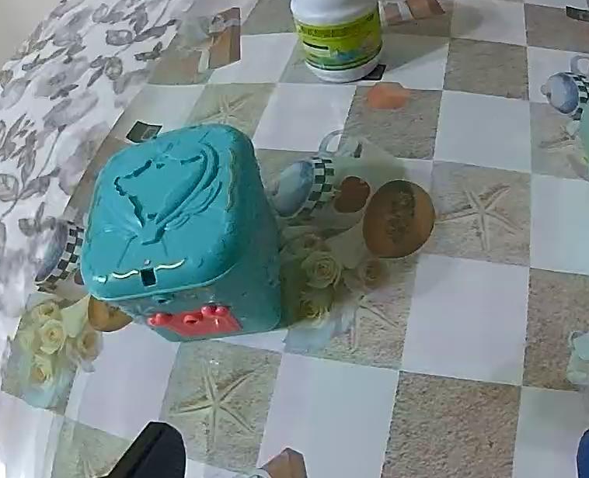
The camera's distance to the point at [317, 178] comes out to 0.299 meters.
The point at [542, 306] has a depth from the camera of 0.223 meters.
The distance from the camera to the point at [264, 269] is 0.217 meters.
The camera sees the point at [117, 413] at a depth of 0.247 meters.
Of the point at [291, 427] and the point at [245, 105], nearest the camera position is the point at [291, 427].
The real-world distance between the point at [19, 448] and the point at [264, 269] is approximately 0.204 meters.
